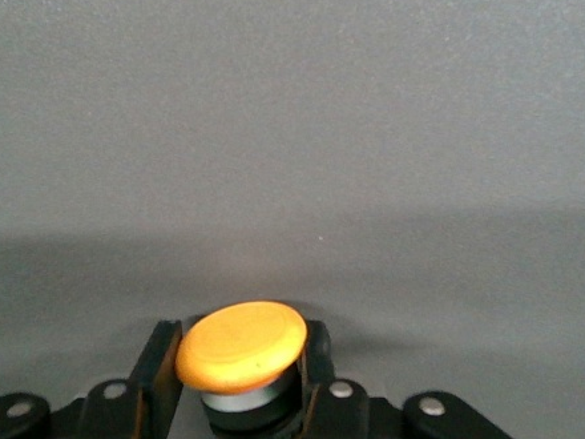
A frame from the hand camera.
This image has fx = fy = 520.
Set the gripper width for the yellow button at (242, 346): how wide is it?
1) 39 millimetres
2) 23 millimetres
1
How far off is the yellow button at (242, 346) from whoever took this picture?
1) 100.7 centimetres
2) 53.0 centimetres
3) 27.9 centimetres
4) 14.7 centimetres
4
